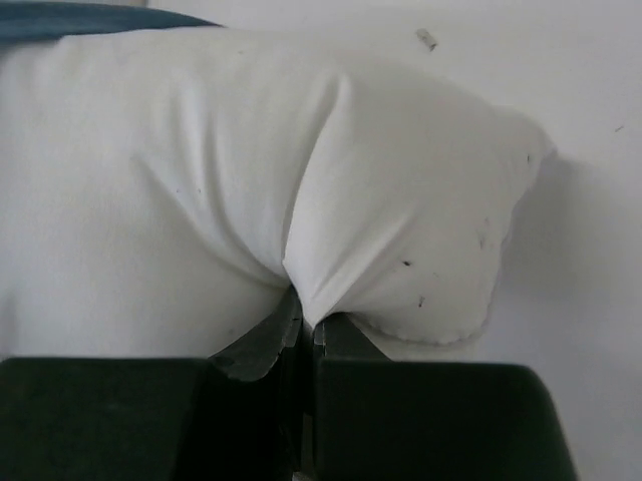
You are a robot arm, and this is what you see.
Q1. Which object has the greater depth, pixel <320, 230> or pixel <318, 21>?
A1. pixel <318, 21>

Q2. What's the spatial distance between pixel <318, 21> and pixel <452, 69>? I need it in metres. Leave out the unit.
A2. 0.196

Q3. Which has the lower depth value, pixel <452, 69> or pixel <316, 275>?
A3. pixel <316, 275>

Q4. What distance is pixel <537, 312> from the camera at? I need it in metres. Leave out the unit.
A4. 0.341

Q5. Let me check the distance from pixel <537, 312> to pixel <320, 230>. I need it in metres. Leave out the unit.
A5. 0.287

Q6. What's the 3D distance pixel <532, 305> to pixel <569, 291>? I need it in metres. Leave out the unit.
A6. 0.032

Q7. Is the separation between pixel <532, 305> and the camera under 0.77 metres? Return a boolean.
A7. True

Q8. Looking at this photo, what's the depth of pixel <569, 291>? I need it in metres. Leave out the unit.
A8. 0.330

